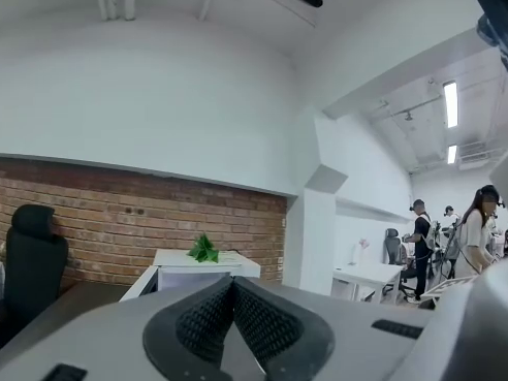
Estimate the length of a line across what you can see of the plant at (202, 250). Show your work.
Real size ≈ 11.2 cm
Edge pixels: (195, 243), (214, 262)
Size in the image = √((214 - 195)² + (262 - 243)²) = 27 px
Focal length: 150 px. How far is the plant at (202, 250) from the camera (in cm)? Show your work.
Depth = focal length × real size / size in the image = 150 × 11.2 / 27 = 62.2 cm
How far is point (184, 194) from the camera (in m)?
0.934
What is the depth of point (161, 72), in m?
0.816
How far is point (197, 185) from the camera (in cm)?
97.4
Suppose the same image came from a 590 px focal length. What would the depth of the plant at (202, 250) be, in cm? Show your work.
Depth = focal length × real size / size in the image = 590 × 11.2 / 27 = 244.7 cm
